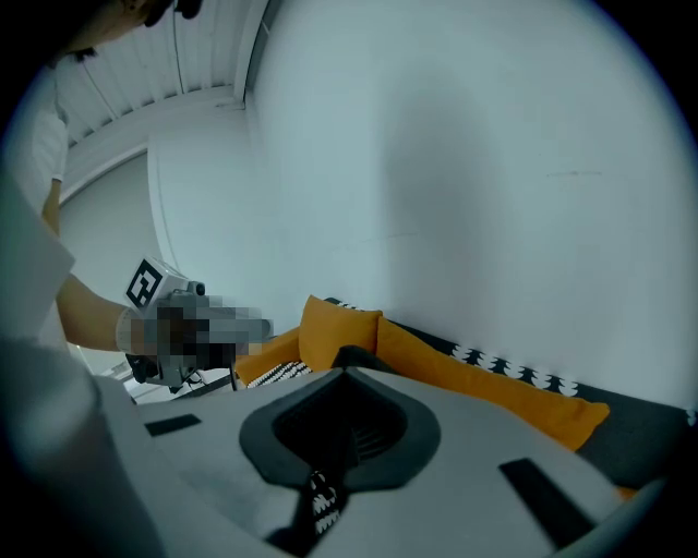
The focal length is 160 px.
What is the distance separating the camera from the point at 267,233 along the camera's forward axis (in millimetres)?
1277

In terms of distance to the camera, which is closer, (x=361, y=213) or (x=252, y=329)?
(x=252, y=329)

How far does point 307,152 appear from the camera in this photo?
0.622m

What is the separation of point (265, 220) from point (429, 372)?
1.462 metres

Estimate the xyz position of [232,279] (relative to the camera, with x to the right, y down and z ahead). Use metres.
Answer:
(-0.931, 0.009, 1.159)

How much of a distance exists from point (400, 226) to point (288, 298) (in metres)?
1.272

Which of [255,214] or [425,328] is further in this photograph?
[255,214]

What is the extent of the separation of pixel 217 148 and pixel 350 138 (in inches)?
56.02

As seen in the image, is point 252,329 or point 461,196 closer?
point 252,329

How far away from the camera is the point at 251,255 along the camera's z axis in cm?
122.3

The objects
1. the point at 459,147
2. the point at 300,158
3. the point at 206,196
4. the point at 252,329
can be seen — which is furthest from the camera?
the point at 206,196

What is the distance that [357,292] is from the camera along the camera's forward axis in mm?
655

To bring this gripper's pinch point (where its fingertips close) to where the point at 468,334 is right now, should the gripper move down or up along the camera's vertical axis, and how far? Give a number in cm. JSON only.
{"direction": "down", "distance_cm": 8.2}

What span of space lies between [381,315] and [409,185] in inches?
14.34

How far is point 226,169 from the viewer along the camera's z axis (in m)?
1.029

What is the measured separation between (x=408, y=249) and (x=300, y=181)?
66.5cm

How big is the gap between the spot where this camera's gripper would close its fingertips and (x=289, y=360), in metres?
0.955

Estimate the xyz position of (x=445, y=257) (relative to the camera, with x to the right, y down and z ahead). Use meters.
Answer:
(0.214, -0.046, 0.334)

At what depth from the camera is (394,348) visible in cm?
36.1

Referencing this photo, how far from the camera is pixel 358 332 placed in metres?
0.498

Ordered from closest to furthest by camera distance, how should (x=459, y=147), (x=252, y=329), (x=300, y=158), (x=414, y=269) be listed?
(x=252, y=329)
(x=459, y=147)
(x=414, y=269)
(x=300, y=158)

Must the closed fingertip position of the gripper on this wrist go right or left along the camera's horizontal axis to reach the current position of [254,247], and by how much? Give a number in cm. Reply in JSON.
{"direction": "left", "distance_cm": 76.8}

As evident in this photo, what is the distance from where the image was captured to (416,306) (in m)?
0.448

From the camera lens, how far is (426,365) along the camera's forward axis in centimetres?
27.7

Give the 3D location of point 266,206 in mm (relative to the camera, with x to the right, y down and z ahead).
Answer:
(-695, -606, 1238)

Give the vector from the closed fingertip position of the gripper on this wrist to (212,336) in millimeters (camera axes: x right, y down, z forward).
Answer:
(-135, 7, 29)

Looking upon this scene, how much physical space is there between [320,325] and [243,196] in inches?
48.52
